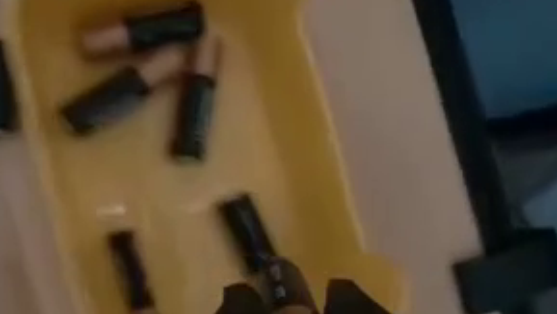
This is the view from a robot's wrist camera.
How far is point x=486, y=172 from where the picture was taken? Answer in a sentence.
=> The camera is separated from point x=486, y=172 by 12.1 inches.
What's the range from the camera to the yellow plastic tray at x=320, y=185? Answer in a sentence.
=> Seen from the camera, the yellow plastic tray at x=320, y=185 lies at a depth of 9.7 inches.
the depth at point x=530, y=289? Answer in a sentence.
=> From the viewpoint of this photo, point x=530, y=289 is 11.7 inches away.
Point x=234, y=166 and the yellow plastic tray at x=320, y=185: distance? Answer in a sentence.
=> distance from point x=234, y=166 to the yellow plastic tray at x=320, y=185 is roughly 1.4 inches
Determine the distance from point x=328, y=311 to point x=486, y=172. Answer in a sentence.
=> The direct distance between point x=328, y=311 and point x=486, y=172 works out to 9.2 inches.
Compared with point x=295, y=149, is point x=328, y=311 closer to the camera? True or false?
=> true
